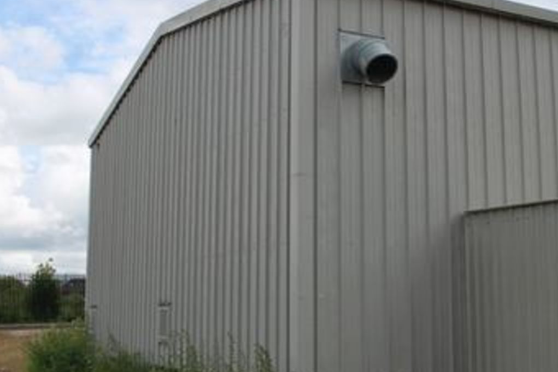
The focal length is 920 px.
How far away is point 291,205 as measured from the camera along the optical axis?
9393 mm

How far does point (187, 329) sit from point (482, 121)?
184 inches

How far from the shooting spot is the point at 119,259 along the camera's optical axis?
1634 centimetres

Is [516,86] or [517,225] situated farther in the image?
[516,86]

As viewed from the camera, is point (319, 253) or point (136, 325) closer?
point (319, 253)

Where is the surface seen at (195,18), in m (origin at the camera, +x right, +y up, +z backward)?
(-1.09, 2.21, -12.21)

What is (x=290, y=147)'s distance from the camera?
9531 mm

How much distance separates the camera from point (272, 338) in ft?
31.6

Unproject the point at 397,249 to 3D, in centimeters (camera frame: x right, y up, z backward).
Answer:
(129, -69, -988)

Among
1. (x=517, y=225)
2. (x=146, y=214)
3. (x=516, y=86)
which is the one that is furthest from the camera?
(x=146, y=214)

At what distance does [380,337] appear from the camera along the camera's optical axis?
9.63m

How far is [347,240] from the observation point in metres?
9.57

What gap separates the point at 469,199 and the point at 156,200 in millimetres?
5353

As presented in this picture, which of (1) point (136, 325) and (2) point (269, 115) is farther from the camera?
(1) point (136, 325)

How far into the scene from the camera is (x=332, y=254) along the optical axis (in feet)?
31.0

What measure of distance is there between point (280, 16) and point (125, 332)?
7.52 m

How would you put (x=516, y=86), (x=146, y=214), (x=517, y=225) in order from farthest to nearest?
(x=146, y=214) → (x=516, y=86) → (x=517, y=225)

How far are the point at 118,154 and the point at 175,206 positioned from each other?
4.47 m

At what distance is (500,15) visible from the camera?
11.0m

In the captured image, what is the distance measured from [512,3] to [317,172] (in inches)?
140

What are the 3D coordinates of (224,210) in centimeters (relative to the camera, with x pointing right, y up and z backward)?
(-65, -29, -1108)

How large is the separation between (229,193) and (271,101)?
1.42 metres

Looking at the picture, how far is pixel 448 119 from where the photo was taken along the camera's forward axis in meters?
10.5
